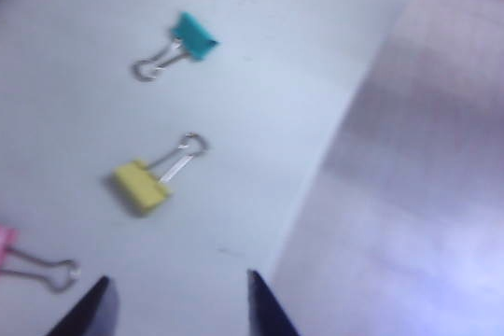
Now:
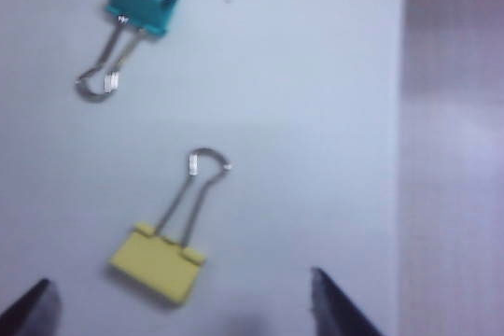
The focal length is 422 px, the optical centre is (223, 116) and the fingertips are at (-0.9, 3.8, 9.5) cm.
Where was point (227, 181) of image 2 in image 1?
[203, 157]
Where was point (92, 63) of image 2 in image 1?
[148, 57]
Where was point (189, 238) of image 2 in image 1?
[166, 179]
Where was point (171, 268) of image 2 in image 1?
[149, 191]
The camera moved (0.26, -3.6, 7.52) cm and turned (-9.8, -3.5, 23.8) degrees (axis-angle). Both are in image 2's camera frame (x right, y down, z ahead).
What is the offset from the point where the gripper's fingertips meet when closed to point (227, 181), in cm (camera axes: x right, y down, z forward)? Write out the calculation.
Match in image 1: (203, 157)
Lens distortion: small
Without the rotation = (203, 157) rotated by (9.8, 3.5, -23.8) degrees = (232, 86)
Disparity in y = 86 − 181 = -95 px
Pixels from centre = 86 − 116 = -30 px
Depth = (focal length × move down − pixels from centre × move ahead) ÷ disparity = (422 × (-3.6) − (-30) × 7.52) ÷ (-95) = (-1519.2 − (-225.6)) ÷ (-95) = -1293.6 ÷ (-95) = 13.6 cm
Right of the camera = (x − centre x) × depth ÷ focal length = (227 − 223) × 13.6 ÷ 422 = 0.1 cm
Down from the camera = (y − centre y) × depth ÷ focal length = (181 − 116) × 13.6 ÷ 422 = 2.1 cm
From the fingertips = (right, down, depth) − fingertips = (0.1, 2.1, 13.6) − (-0.9, 3.8, 9.5) = (1.0, -1.7, 4.1) cm
Would closing now pinch that exact spot? no
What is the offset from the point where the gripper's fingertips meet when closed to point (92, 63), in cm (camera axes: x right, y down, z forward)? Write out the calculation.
Match in image 1: (148, 57)
Lens distortion: small
Without the rotation = (148, 57) rotated by (9.8, 3.5, -23.8) degrees = (139, 15)
Disparity in y = 15 − 63 = -48 px
Pixels from centre = 15 − 116 = -101 px
Depth = (focal length × move down − pixels from centre × move ahead) ÷ disparity = (422 × (-3.6) − (-101) × 7.52) ÷ (-48) = (-1519.2 − (-759.52)) ÷ (-48) = -759.68 ÷ (-48) = 15.8 cm
Right of the camera = (x − centre x) × depth ÷ focal length = (92 − 223) × 15.8 ÷ 422 = -4.9 cm
Down from the camera = (y − centre y) × depth ÷ focal length = (63 − 116) × 15.8 ÷ 422 = -2.0 cm
From the fingertips = (right, down, depth) − fingertips = (-4.9, -2.0, 15.8) − (-0.9, 3.8, 9.5) = (-4.0, -5.8, 6.3) cm
Would closing now pinch that exact spot? no
